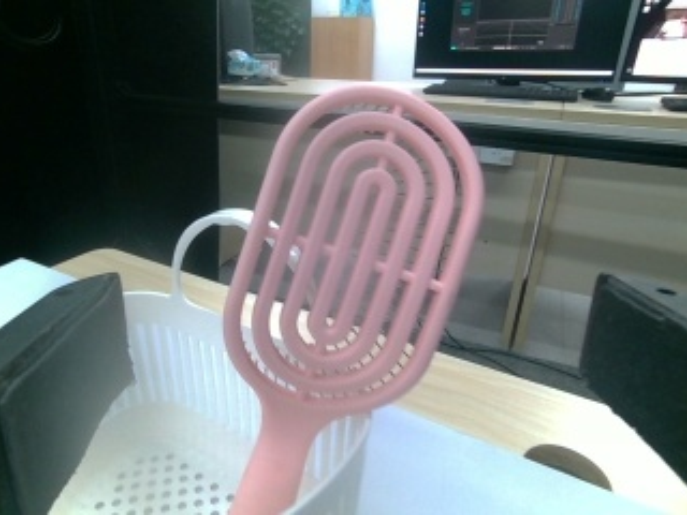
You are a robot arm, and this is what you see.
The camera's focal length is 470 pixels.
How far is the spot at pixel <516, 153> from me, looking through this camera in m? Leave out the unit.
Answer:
1.25
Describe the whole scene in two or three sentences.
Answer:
A pink hairbrush with an open, looped head stands in a white plastic basket on a light wooden table, with dark gripper fingers at both sides of the view. Behind it is a desk with monitors and a keyboard, and a large black area fills the upper left.
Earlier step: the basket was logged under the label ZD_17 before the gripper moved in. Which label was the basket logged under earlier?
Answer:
The basket was logged under the label ZD_17.
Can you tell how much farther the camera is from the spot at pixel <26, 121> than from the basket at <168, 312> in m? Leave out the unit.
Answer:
1.03
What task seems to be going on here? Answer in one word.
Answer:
Tidying
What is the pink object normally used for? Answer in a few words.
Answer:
Brushing hair
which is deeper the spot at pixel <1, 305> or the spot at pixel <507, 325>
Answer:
spot at pixel <507, 325>
